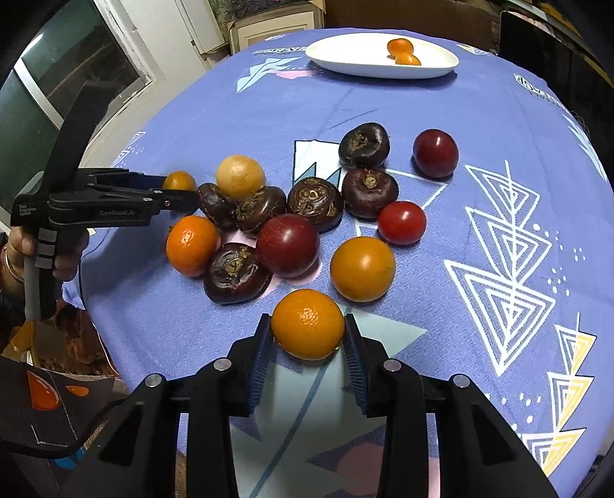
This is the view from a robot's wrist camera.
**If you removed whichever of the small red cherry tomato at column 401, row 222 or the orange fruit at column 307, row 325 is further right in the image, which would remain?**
the orange fruit

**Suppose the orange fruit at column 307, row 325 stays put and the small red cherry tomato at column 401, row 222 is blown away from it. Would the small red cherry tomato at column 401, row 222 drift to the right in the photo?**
yes

